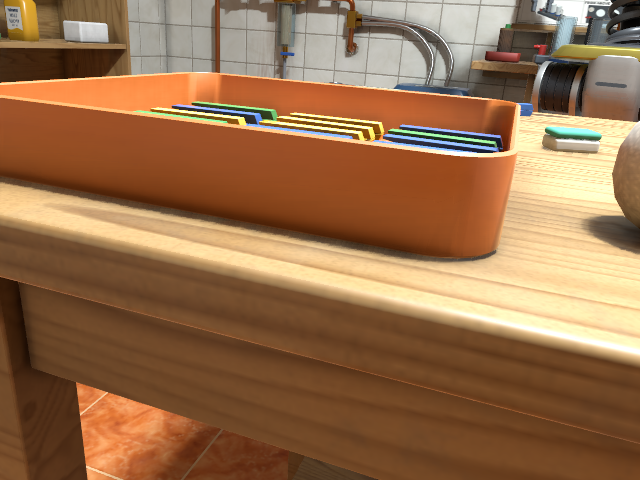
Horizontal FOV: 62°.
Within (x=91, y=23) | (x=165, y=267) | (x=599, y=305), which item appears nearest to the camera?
(x=599, y=305)

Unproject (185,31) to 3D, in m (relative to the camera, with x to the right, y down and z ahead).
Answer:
(-0.664, -1.029, 2.617)

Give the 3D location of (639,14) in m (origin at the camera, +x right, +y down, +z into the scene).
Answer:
(0.670, -0.473, 1.111)

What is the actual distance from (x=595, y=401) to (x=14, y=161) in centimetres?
25.9

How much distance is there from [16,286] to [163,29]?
2661 mm

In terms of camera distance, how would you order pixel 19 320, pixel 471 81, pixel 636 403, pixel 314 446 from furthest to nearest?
1. pixel 471 81
2. pixel 19 320
3. pixel 314 446
4. pixel 636 403

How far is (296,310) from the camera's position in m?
0.175

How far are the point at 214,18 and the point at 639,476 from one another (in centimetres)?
268.9

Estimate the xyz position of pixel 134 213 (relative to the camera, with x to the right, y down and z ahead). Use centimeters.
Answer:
(-7.8, -1.1, 22.3)

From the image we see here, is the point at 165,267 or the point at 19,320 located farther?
the point at 19,320

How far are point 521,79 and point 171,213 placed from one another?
2.216 m

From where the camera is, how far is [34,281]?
0.215 m

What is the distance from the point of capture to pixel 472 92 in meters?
2.254

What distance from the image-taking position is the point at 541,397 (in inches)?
6.12

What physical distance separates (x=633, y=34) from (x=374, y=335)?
1233 millimetres

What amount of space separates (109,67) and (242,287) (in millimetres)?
2103

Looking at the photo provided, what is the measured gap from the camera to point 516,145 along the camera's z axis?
0.678 feet

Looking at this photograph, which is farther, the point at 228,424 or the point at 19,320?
the point at 19,320

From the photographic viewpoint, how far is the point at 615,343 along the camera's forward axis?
0.147 metres

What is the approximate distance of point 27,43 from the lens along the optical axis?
157.1 cm

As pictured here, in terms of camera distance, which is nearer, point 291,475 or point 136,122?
point 136,122

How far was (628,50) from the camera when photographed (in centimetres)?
108.4

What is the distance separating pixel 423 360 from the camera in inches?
6.50
